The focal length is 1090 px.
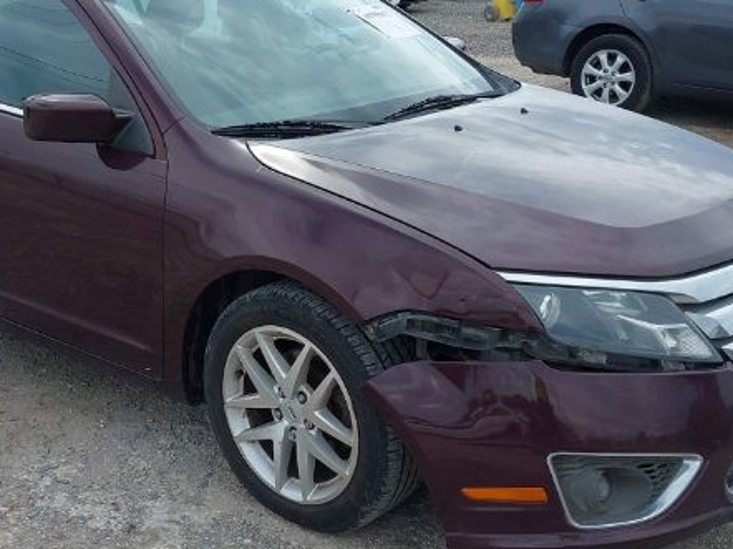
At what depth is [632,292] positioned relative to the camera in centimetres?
269

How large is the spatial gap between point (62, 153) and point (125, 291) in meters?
0.50

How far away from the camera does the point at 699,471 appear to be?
8.86ft

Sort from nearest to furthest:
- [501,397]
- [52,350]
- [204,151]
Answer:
[501,397], [204,151], [52,350]

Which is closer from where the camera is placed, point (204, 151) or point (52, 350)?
point (204, 151)

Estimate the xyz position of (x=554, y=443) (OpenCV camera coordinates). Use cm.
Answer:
(45, 40, 263)

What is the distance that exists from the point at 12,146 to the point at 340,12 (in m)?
1.34

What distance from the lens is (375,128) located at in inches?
135

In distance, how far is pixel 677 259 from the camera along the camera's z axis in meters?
2.77

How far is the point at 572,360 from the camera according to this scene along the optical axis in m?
2.64

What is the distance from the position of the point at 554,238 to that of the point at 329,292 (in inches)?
23.4

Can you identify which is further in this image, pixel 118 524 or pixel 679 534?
pixel 118 524

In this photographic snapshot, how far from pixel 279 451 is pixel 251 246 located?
610 mm

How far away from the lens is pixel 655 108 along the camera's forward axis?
385 inches

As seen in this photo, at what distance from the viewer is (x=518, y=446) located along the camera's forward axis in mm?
2655

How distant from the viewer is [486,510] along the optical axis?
2.73 m

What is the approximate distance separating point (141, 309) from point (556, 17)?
21.9 ft

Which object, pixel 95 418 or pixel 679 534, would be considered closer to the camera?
pixel 679 534

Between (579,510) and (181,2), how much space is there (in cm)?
216

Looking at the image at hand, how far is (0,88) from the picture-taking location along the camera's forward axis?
373cm

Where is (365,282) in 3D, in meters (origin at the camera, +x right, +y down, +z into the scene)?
(0.00, 0.02, 2.81)

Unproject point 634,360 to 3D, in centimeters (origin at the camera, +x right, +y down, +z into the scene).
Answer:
(64, 21, 264)

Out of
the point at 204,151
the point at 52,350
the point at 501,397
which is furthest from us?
the point at 52,350
